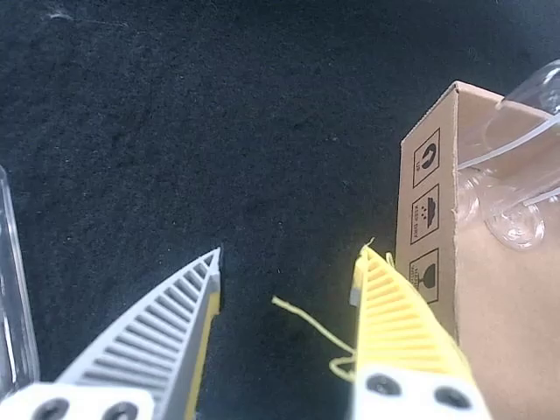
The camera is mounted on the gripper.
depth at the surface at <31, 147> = 0.19 m
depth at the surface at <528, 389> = 0.19 m
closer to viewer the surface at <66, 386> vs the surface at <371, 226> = the surface at <66, 386>
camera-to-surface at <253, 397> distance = 0.16 m
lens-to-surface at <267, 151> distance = 0.21 m
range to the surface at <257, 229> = 0.19 m
